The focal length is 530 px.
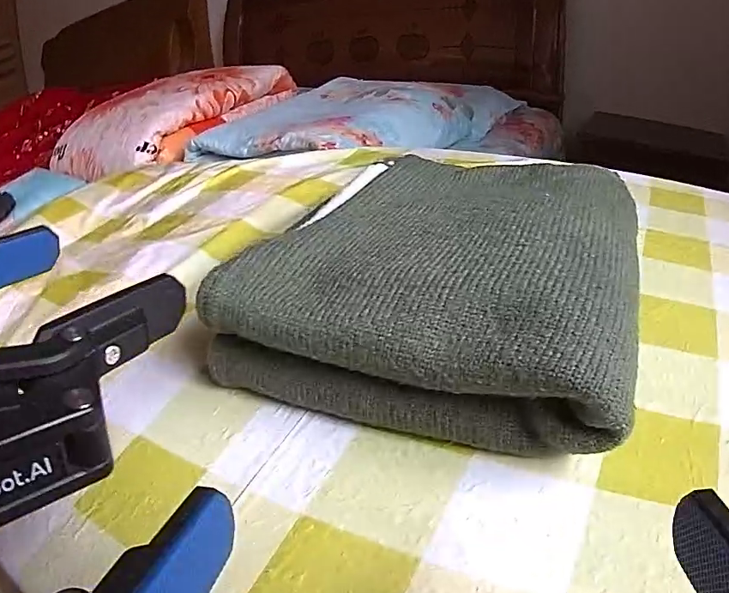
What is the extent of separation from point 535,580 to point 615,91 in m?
1.777

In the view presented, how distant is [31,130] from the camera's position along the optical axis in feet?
6.388

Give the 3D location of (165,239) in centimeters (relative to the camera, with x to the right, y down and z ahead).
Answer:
(-18.8, -5.5, 47.0)

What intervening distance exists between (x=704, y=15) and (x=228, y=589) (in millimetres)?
1841

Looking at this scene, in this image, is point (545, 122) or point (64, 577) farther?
point (545, 122)

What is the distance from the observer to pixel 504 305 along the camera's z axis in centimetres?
21.1

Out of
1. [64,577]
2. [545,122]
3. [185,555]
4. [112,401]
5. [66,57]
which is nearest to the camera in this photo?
[185,555]

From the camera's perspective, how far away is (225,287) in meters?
0.256

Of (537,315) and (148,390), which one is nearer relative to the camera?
(537,315)

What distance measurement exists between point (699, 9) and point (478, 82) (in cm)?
81.0

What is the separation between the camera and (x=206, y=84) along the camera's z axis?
136.4 cm

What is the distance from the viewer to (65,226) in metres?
0.574

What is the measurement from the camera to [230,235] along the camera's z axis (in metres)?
0.447

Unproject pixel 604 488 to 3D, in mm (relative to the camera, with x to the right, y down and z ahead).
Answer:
(100, 81, 196)

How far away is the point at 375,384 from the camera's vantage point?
23.3 cm

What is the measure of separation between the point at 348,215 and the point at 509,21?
5.257 feet

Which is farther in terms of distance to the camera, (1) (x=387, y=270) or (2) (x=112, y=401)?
(2) (x=112, y=401)

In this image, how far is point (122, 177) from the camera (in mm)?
689

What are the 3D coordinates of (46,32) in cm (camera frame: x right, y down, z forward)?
(-227.0, -182.3, 283.5)

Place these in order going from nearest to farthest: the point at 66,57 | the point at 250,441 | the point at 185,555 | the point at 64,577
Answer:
1. the point at 185,555
2. the point at 64,577
3. the point at 250,441
4. the point at 66,57

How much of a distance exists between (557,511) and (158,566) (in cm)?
16.6

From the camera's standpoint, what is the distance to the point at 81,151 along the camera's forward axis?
1305 millimetres

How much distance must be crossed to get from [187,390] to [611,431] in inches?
8.78
